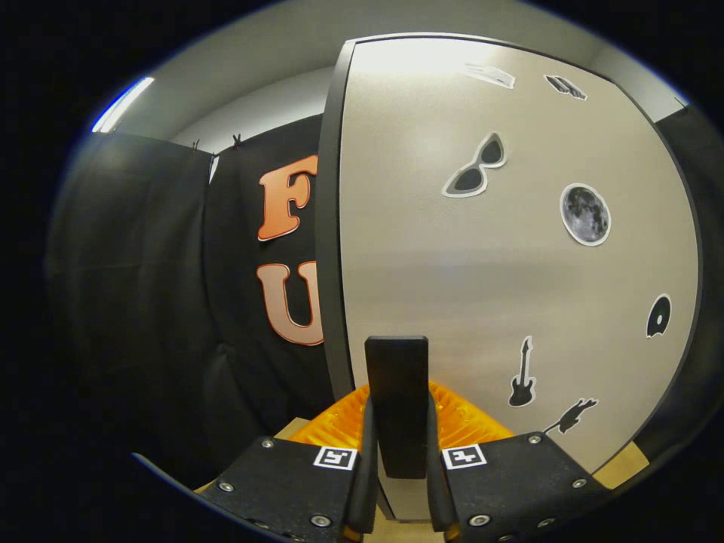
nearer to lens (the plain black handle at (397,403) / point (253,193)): plain black handle at (397,403)
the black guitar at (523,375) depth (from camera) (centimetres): 11.7
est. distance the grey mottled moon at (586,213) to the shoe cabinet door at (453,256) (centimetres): 9.8
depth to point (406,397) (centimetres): 10.2
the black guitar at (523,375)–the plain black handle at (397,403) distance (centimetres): 8.5
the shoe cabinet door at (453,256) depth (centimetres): 12.8
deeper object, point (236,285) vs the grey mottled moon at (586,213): point (236,285)
